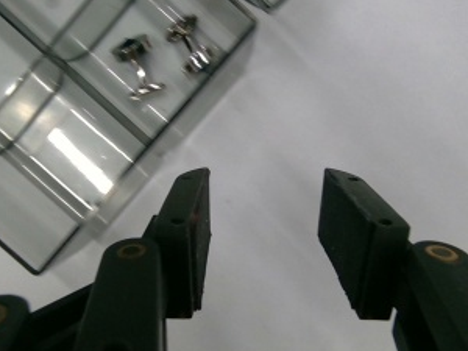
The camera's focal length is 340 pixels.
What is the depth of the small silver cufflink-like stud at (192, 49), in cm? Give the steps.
Real size ≈ 2.5 cm
Edge pixels: (178, 21), (203, 71)
Size in the image = √((203 - 178)² + (71 - 21)²) = 56 px
Depth = focal length × real size / size in the image = 340 × 2.5 / 56 = 15.2 cm
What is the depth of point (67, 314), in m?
0.062
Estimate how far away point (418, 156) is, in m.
0.161
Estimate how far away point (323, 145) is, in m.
0.161
